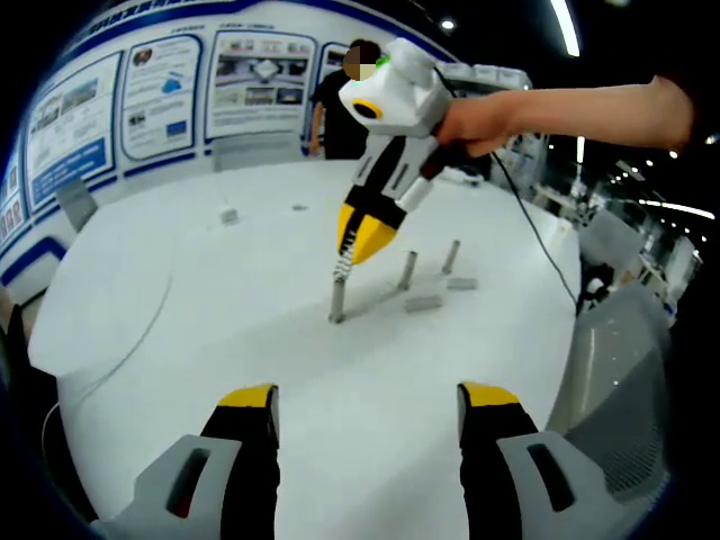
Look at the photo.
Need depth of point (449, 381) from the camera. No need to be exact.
22 cm
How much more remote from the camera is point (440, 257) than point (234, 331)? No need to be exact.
20 cm
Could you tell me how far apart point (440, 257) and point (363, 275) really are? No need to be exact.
17 cm
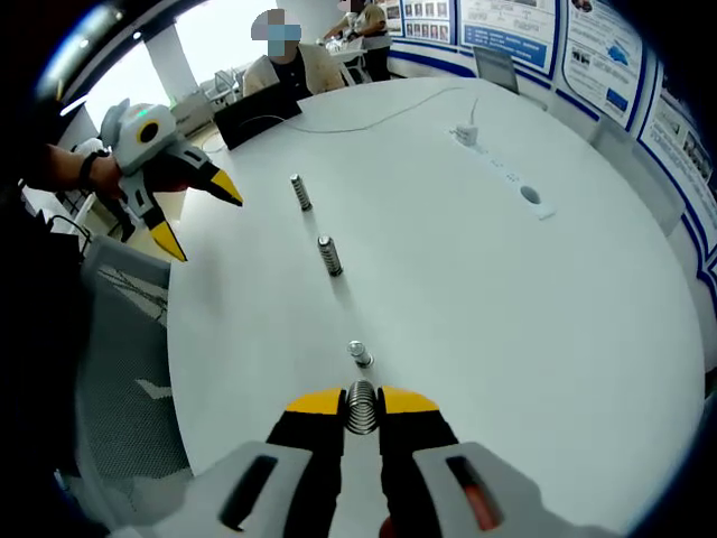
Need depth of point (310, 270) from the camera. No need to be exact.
27 cm
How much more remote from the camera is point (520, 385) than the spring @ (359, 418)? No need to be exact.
9 cm
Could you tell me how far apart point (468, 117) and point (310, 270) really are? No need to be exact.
53 cm
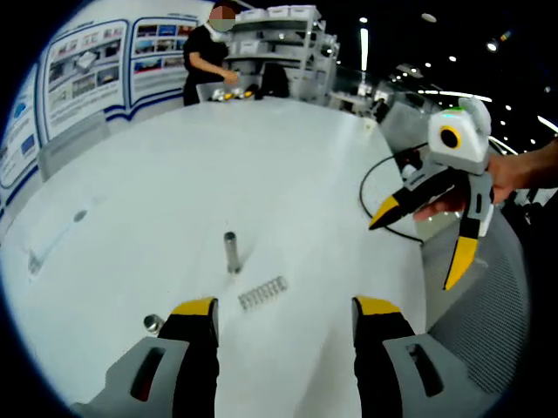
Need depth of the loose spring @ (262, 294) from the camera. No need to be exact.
18 cm
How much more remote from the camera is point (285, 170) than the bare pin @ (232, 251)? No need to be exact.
21 cm
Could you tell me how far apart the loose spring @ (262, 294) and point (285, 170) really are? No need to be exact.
27 cm
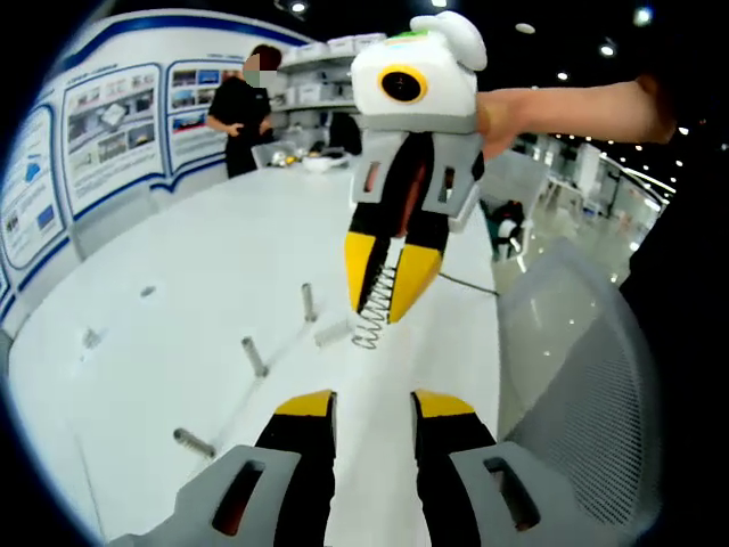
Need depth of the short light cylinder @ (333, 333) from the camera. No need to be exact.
30 cm
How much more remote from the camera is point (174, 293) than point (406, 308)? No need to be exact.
20 cm
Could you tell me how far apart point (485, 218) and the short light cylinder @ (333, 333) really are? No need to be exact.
103 cm
